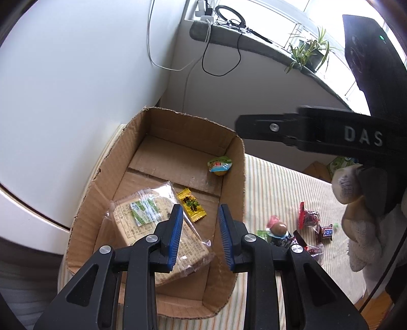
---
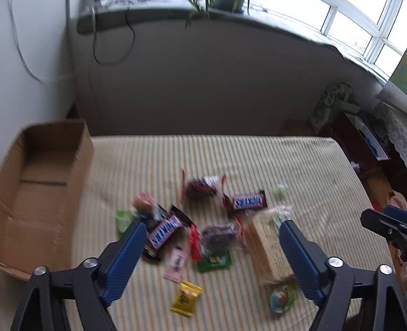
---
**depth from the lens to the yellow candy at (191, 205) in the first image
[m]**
Approx. 0.213m

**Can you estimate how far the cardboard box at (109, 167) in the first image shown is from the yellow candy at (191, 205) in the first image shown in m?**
Approx. 0.122m

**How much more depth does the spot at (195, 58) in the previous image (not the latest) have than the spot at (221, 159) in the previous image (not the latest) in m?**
Approx. 0.226m

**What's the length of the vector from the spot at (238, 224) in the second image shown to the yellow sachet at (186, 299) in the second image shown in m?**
Approx. 0.128m

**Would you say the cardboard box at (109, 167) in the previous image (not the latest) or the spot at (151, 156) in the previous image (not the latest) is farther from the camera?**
The spot at (151, 156) in the previous image (not the latest)

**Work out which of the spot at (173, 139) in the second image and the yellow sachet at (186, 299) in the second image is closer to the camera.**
The yellow sachet at (186, 299) in the second image

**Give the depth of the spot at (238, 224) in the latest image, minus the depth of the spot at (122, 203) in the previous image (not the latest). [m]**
0.106m

